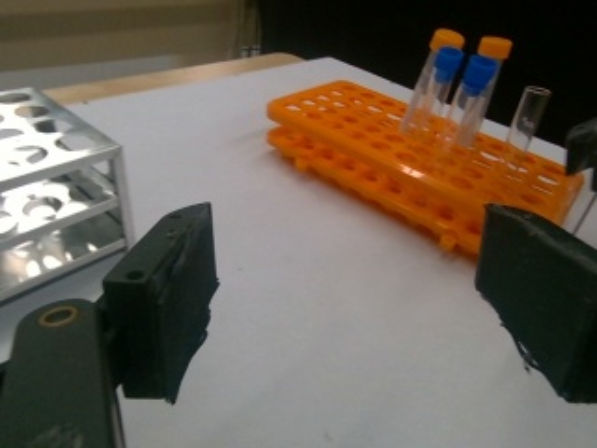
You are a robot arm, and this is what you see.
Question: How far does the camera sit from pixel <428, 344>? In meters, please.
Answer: 0.23 m

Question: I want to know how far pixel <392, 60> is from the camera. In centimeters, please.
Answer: 129 cm

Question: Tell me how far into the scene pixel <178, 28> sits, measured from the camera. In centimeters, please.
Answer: 167 cm

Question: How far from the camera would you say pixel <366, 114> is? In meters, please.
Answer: 0.37 m

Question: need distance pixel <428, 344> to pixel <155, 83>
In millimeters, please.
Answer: 479 mm

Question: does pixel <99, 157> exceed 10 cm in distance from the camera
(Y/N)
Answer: Y

